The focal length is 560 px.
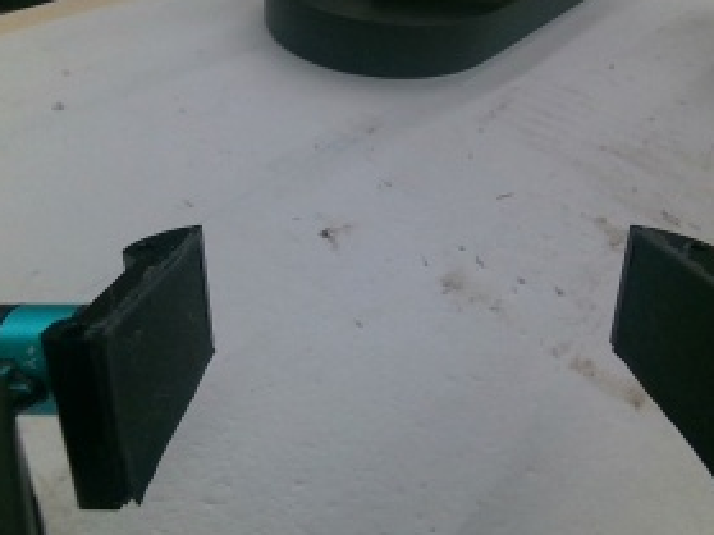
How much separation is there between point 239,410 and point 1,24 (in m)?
0.302

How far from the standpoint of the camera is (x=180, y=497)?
0.145 m

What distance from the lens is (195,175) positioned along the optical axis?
236mm

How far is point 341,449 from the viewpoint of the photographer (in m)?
0.156

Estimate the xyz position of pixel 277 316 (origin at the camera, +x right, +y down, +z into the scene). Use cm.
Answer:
(-2.6, 1.6, 18.7)

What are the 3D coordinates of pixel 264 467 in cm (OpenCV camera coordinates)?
(-2.5, 5.4, 15.2)

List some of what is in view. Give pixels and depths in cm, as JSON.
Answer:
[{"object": "tray", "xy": [397, 34], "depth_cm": 28.4}]

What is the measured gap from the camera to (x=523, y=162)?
25.5 cm

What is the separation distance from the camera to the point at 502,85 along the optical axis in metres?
0.305

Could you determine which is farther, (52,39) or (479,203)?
(52,39)

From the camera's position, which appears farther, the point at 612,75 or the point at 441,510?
the point at 612,75

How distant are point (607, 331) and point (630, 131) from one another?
5.47 inches

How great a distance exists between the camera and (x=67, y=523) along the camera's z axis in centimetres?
13.9

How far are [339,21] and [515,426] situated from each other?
21.9cm

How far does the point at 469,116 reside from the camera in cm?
28.1

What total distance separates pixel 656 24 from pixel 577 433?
341 mm

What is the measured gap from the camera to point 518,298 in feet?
0.651

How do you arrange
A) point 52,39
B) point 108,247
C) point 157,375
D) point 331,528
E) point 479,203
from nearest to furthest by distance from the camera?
point 157,375
point 331,528
point 108,247
point 479,203
point 52,39
